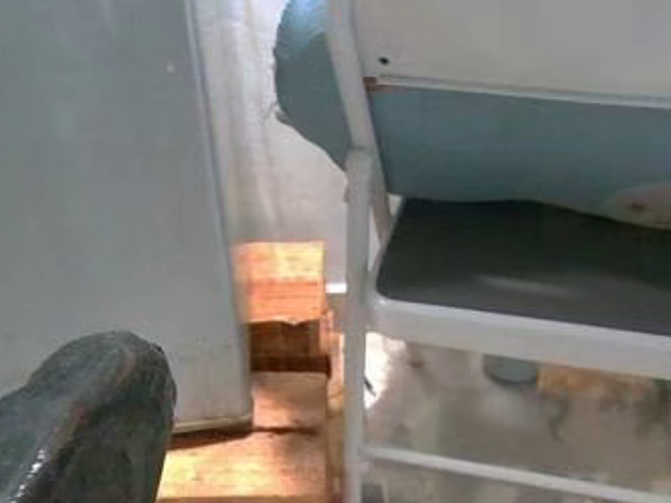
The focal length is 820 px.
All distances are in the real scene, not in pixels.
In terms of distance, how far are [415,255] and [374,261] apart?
4.0 centimetres

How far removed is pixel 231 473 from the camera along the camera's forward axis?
81.3cm

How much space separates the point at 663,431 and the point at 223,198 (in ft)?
2.31

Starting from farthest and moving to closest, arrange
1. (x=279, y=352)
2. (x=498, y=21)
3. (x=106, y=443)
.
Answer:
1. (x=279, y=352)
2. (x=498, y=21)
3. (x=106, y=443)

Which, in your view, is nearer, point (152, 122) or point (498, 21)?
point (498, 21)

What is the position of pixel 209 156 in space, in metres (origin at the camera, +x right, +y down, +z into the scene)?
(-0.104, -0.077, 0.691)

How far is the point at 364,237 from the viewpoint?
75.8cm

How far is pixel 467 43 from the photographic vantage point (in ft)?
1.97

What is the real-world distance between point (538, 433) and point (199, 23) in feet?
2.34

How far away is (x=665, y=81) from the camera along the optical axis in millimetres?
586

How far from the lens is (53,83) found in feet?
2.14

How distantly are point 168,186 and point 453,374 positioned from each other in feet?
2.06

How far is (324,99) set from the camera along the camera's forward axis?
27.96 inches

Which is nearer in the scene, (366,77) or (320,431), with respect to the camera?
(366,77)

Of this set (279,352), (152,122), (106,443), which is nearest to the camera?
(106,443)

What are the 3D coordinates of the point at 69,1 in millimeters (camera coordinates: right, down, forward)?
(-193, -182, 623)

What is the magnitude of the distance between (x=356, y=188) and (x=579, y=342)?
0.24 m

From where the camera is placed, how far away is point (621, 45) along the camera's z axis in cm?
56.7

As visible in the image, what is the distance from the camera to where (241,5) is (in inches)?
39.34

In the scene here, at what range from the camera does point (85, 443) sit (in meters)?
0.07

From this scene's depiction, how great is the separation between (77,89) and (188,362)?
0.28 metres

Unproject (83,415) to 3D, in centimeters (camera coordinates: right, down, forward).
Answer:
(-2.3, 1.5, 7.4)

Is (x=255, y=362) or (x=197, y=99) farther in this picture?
(x=255, y=362)
